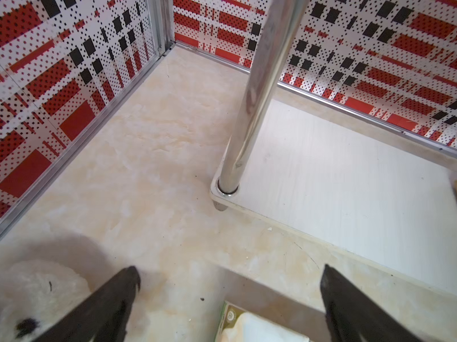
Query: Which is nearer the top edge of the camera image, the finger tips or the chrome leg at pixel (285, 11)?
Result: The chrome leg at pixel (285, 11) is closer to the top edge than the finger tips.
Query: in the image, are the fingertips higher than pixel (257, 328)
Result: Yes.
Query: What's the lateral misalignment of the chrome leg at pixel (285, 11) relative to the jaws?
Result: Maybe 2.5 centimetres right.
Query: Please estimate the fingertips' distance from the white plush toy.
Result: Roughly 19.0 centimetres.
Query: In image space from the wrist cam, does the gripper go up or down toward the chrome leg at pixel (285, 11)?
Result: Move up in the image.
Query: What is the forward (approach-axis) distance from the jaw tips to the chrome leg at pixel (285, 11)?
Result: The chrome leg at pixel (285, 11) is 4.0 centimetres ahead.
